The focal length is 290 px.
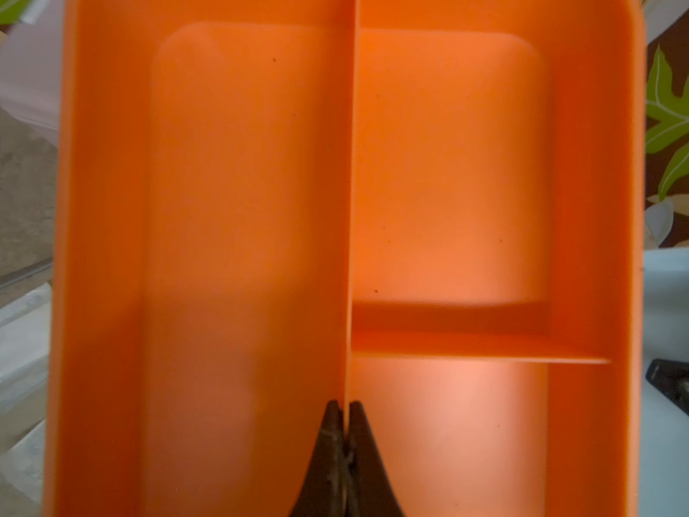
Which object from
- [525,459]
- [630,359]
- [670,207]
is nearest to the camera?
[630,359]

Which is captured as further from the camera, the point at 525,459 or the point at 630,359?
the point at 525,459

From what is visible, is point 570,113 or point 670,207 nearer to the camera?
point 570,113

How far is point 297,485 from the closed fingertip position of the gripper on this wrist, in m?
0.048

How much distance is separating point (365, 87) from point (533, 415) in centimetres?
13.2

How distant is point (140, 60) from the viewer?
3.84 inches

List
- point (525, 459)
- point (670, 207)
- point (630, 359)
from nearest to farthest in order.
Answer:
point (630, 359), point (525, 459), point (670, 207)

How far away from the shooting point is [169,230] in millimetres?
106

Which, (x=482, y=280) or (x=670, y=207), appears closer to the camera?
(x=482, y=280)

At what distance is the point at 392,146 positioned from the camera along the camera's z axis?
106 mm

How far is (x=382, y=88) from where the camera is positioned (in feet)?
0.347

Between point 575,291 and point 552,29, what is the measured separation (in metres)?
0.085

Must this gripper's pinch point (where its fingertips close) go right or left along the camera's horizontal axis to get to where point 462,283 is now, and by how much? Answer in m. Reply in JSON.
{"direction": "right", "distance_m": 0.044}

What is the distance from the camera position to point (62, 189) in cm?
8.1

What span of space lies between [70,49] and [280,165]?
0.063 metres

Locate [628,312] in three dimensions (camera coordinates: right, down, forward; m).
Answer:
(0.085, 0.015, 0.087)

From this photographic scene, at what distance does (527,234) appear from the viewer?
0.351 ft

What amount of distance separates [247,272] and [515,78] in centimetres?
12.0

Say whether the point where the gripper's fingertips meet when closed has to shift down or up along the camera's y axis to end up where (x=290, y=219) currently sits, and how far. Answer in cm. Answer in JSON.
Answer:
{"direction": "up", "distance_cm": 6.3}

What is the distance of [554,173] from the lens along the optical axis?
10.6 centimetres

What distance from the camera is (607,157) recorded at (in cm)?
9.0

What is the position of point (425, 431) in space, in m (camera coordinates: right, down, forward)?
(0.032, 0.063, 0.114)

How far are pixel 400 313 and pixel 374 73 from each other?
83 millimetres

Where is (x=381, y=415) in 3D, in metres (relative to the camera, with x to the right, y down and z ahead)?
(0.015, 0.057, 0.114)

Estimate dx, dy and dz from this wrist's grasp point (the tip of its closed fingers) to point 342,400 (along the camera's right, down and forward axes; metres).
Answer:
(0.000, -0.007, -0.003)

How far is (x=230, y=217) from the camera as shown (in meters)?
0.106

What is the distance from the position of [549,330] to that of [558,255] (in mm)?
26
